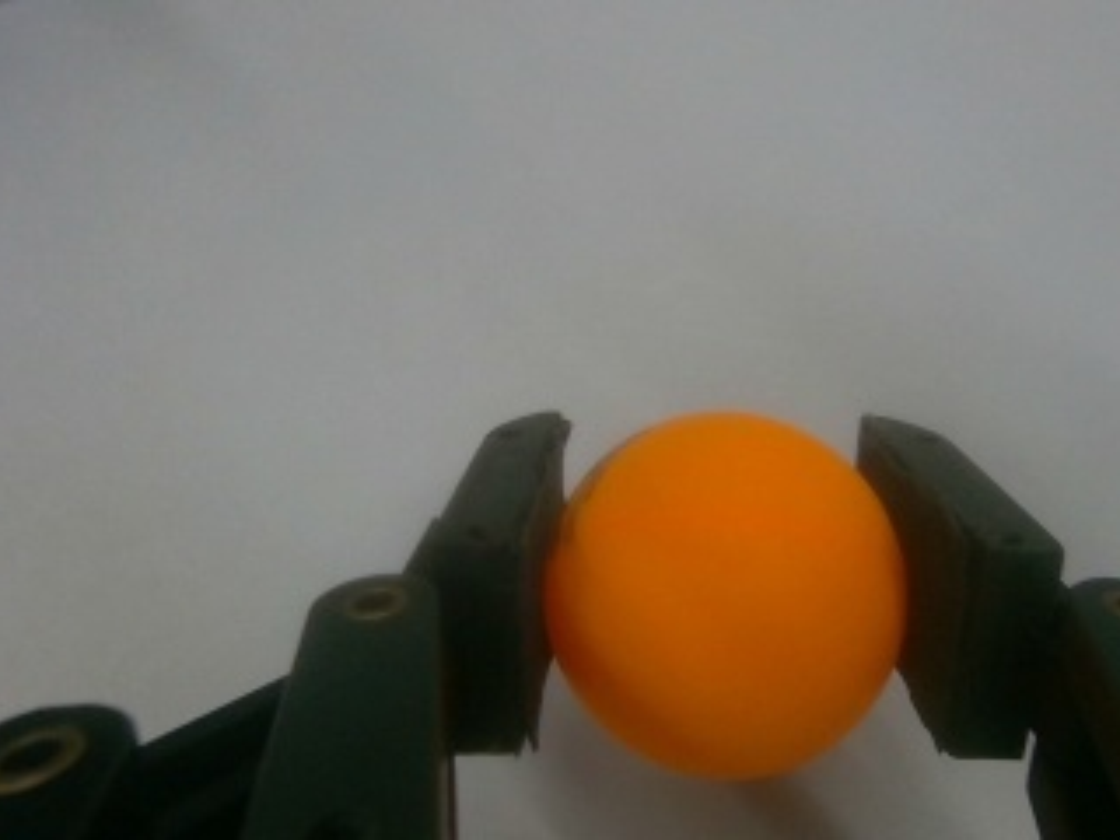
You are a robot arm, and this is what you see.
Relative to the camera, the orange ball at (726, 607) sits at a depth of 3in.
